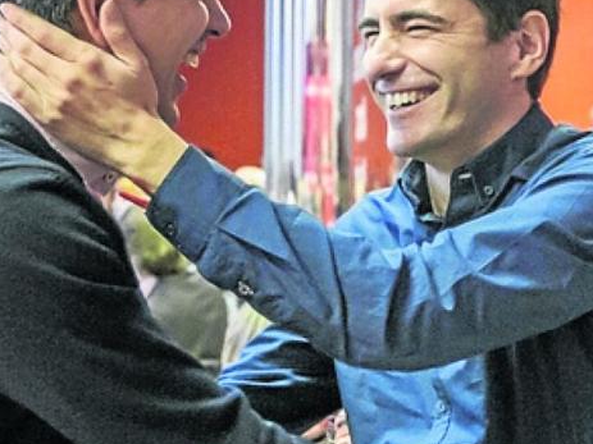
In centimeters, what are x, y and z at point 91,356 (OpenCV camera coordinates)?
(-15, 10, 144)

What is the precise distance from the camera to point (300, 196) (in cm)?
545

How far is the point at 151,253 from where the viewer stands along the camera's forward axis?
17.0 ft

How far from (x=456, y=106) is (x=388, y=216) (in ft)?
0.48

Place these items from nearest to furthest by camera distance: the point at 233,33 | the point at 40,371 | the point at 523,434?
the point at 40,371 → the point at 523,434 → the point at 233,33

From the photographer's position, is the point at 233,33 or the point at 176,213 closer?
the point at 176,213

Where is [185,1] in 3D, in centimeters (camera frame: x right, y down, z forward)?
(-9, -18, 161)

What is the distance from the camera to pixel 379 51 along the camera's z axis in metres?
1.86

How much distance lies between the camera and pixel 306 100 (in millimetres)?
5305

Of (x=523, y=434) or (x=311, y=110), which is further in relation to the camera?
(x=311, y=110)

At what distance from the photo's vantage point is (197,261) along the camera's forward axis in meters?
1.64

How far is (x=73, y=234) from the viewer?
144 centimetres

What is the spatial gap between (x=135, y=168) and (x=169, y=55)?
4.3 inches

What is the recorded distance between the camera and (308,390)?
1946 mm

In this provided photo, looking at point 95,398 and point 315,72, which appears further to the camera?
point 315,72

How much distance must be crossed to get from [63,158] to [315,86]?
375 centimetres

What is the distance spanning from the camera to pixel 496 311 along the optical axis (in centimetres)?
161

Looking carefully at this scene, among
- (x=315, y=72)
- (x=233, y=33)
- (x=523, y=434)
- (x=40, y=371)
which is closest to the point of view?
(x=40, y=371)

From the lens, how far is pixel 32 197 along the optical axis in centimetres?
144

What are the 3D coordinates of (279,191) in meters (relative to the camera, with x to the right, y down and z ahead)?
(-0.05, -0.09, 5.47)

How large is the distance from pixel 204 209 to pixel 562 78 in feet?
37.9

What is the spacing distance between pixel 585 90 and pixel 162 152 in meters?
11.5

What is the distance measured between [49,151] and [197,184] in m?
0.14
